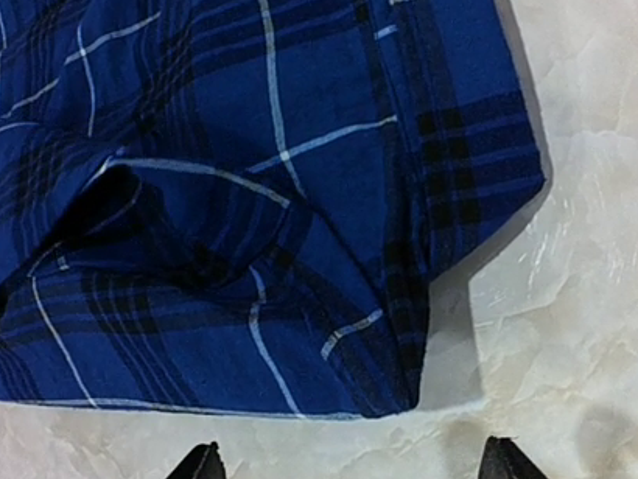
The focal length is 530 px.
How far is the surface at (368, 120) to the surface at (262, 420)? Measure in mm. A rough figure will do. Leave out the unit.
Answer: 125
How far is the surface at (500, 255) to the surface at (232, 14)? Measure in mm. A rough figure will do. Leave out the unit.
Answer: 141
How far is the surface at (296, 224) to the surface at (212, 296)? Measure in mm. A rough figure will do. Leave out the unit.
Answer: 39
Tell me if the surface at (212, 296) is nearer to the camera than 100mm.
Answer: No.
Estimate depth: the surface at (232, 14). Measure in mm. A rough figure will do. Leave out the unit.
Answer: 204
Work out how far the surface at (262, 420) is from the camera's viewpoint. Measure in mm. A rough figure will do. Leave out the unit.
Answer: 208
